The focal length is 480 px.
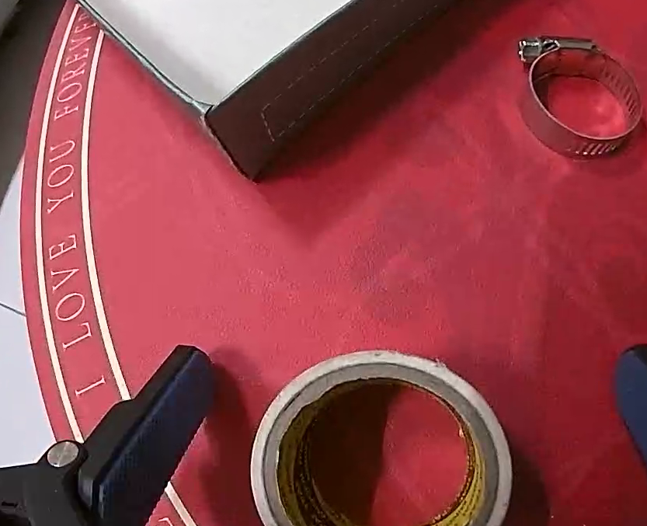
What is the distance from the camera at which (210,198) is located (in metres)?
0.138

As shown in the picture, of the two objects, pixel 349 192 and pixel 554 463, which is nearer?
pixel 554 463

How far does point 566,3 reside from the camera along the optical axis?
13.9 cm

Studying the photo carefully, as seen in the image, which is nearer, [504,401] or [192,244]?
[504,401]

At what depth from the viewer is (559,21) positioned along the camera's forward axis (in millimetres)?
137

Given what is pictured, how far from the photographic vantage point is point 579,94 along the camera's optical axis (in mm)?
127

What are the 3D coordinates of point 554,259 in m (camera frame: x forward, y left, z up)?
(0.115, -0.060, 0.000)

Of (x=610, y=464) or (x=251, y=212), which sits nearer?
(x=610, y=464)

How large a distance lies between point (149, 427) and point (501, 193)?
10.5 centimetres

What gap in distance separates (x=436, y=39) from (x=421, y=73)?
0.053 ft

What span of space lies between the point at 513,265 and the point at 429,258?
22 millimetres

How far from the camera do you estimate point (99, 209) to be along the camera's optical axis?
14.5 centimetres

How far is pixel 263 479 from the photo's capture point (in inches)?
3.29

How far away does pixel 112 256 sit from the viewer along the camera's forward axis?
139 mm

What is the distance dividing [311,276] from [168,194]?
0.053 metres

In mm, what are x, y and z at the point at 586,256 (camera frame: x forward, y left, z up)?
(113, -69, 1)

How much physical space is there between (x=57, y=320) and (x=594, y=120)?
180 mm

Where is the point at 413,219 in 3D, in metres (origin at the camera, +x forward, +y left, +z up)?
(0.125, -0.024, 0.011)

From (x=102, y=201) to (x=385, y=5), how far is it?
4.22 inches

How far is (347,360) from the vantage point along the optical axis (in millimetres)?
87

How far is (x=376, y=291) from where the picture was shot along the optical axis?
0.121 meters
